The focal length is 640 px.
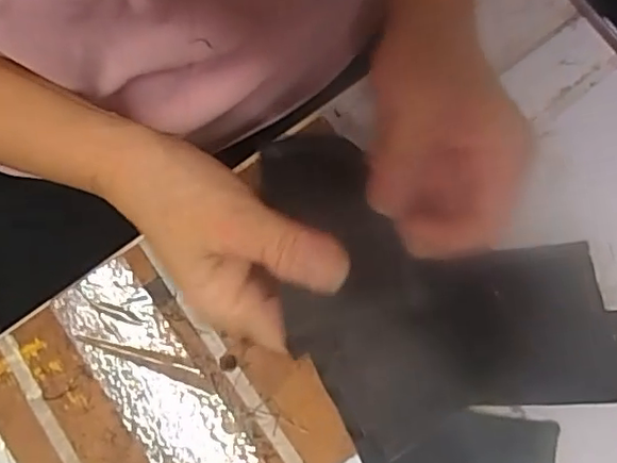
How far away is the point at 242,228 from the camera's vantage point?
0.827 ft

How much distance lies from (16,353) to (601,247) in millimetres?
368

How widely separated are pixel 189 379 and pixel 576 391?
9.11 inches

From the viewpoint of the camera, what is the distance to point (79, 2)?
27.4 cm

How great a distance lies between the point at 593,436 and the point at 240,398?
209mm

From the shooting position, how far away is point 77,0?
0.272 metres

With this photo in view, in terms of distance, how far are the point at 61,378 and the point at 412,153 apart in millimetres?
254

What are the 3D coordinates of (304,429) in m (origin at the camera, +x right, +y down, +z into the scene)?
(-0.004, 0.115, 0.378)

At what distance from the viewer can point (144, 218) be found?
0.262 m

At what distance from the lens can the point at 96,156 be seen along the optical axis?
265mm

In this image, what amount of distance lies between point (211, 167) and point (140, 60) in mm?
106

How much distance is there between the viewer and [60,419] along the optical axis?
0.374 meters

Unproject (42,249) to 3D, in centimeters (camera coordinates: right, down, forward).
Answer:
(-20.9, 1.4, 48.4)

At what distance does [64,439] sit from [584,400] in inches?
12.23

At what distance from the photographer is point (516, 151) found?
267 mm

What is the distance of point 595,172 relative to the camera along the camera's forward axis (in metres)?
0.422

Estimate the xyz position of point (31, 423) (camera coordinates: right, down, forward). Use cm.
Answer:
(-16.7, 11.4, 37.6)

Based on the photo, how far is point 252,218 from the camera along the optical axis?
0.252 meters
